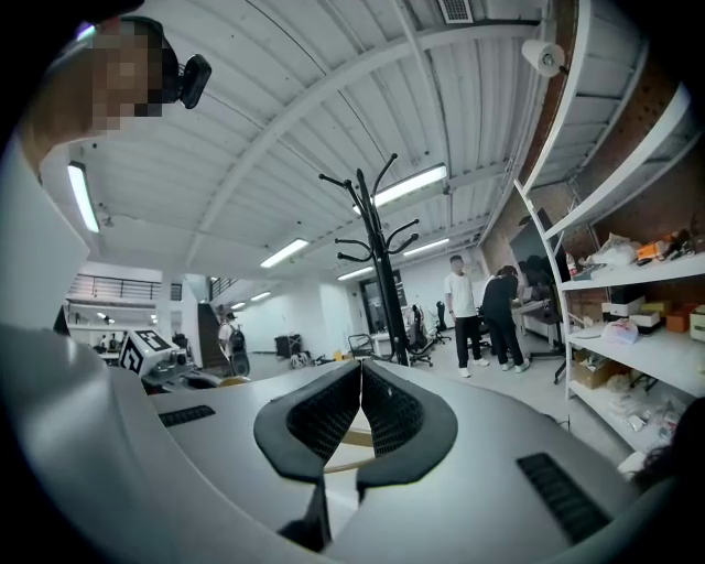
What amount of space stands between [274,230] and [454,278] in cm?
304.3

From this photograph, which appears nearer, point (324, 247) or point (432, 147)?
point (432, 147)

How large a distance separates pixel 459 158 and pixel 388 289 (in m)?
2.478

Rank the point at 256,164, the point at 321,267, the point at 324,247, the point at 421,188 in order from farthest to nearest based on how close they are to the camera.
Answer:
the point at 321,267 > the point at 324,247 > the point at 421,188 > the point at 256,164

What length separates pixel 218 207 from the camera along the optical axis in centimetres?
157.8

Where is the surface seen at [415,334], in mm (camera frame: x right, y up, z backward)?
(1025, -999, -2841)

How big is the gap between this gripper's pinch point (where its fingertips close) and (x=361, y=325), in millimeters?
5123

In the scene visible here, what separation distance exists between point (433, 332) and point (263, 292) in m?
4.543

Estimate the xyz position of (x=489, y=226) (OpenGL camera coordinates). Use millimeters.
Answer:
(3129, 1272, -3287)

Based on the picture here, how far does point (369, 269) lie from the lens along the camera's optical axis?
468.4 centimetres

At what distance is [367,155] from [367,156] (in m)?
0.020

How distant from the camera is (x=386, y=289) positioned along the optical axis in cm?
50.0

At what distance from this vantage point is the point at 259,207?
206.2cm

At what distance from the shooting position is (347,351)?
15.215ft

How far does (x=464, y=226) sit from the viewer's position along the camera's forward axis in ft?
12.101

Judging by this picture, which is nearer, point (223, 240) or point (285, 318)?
point (223, 240)

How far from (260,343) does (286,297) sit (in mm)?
1931

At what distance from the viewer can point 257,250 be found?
3140 mm

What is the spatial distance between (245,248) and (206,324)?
4030mm

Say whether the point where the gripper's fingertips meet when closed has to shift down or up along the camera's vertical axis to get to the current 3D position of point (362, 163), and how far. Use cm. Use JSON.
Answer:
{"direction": "up", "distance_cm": 145.3}

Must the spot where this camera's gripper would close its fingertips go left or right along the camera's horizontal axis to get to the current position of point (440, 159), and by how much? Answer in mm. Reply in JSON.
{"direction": "right", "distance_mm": 1070}

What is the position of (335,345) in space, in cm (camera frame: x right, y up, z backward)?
(-66.0, -183.6, -439.7)

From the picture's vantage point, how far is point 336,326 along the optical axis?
460.2cm

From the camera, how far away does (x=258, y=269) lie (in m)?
3.998

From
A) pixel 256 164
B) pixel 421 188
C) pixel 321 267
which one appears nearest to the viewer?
pixel 256 164

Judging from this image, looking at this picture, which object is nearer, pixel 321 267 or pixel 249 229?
pixel 249 229

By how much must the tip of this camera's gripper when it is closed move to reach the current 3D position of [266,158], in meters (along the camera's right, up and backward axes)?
(-0.976, 1.333, -1.279)
